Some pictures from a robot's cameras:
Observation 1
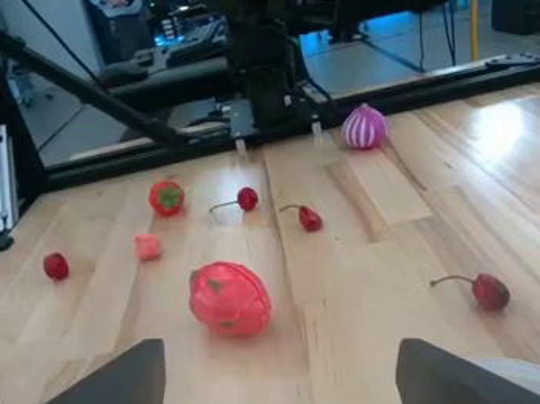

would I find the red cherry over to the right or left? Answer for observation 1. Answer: left
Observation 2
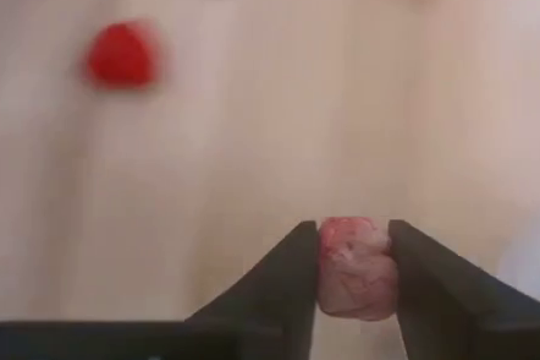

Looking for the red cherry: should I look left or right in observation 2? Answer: left
